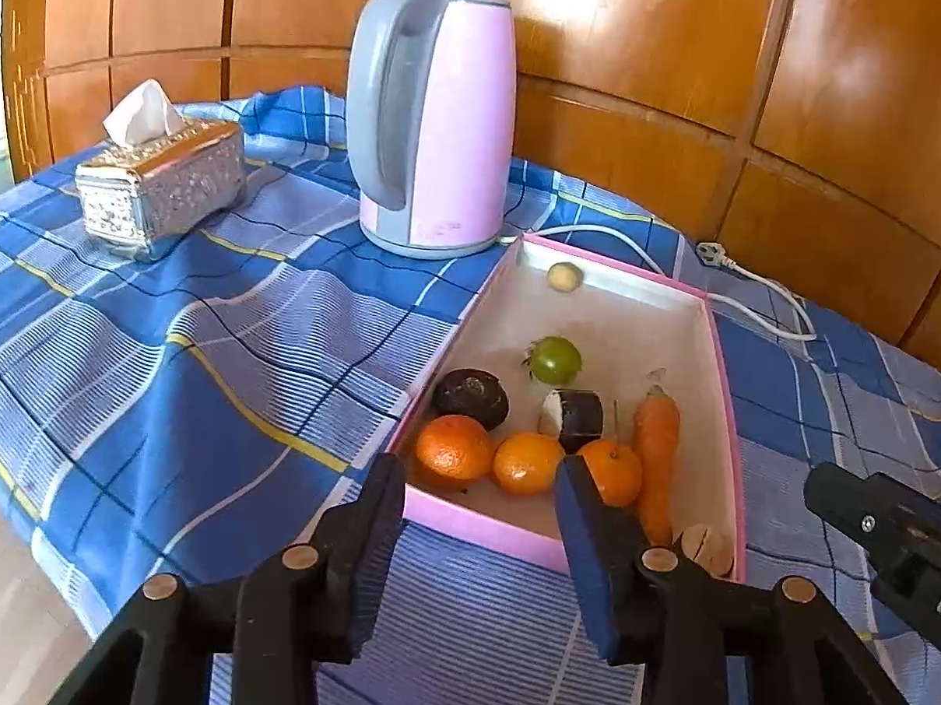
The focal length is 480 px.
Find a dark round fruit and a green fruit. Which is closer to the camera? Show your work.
Dark round fruit: pixel (472, 398), depth ~ 26.3 cm
Green fruit: pixel (556, 359), depth ~ 30.8 cm
Compare the depths: 26.3 < 30.8
Closer: dark round fruit
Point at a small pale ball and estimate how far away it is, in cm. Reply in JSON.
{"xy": [564, 275], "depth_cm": 40.8}
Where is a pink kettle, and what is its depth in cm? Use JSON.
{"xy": [433, 116], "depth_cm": 34.6}
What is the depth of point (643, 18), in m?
0.430
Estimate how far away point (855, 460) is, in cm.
31.4
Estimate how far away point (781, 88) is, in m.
0.418
